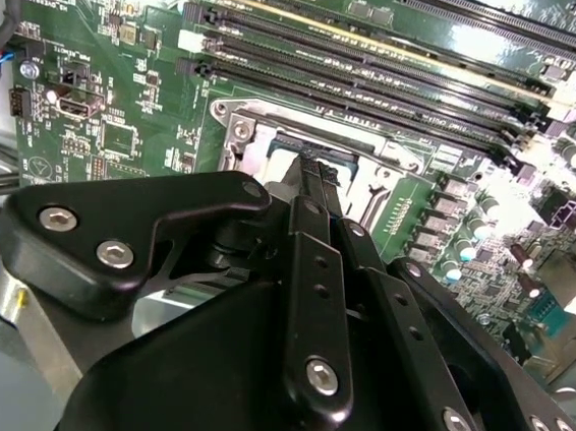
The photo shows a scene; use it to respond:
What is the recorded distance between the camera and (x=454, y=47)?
0.163 meters

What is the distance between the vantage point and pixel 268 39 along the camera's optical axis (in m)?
0.163

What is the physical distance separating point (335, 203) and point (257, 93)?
7.0cm

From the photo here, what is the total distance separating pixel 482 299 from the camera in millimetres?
234

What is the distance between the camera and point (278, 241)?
105 millimetres

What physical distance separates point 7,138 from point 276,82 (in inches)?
6.05

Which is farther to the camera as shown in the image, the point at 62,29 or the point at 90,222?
the point at 62,29

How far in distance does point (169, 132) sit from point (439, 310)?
0.142 meters

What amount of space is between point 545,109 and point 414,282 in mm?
104

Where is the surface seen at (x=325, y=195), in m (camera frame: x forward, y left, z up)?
(0.141, -0.013, 0.007)

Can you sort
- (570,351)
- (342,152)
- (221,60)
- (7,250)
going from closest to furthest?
(7,250) < (221,60) < (342,152) < (570,351)

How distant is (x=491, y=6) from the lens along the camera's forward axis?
151 millimetres

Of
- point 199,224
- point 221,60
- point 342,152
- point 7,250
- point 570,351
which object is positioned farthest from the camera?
point 570,351

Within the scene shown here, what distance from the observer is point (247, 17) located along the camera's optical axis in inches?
6.18

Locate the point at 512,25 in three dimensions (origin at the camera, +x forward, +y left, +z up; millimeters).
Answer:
(152, -85, 72)

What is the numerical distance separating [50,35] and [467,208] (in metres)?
0.209

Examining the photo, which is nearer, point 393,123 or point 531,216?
point 393,123

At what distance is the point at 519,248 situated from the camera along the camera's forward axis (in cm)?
21.0

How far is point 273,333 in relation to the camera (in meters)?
0.075

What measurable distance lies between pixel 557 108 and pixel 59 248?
6.94 inches

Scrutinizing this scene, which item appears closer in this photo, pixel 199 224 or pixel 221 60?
pixel 199 224

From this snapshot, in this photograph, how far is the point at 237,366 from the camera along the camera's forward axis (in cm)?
6.7

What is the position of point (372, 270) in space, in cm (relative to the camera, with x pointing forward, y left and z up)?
(10.1, -2.1, -1.4)
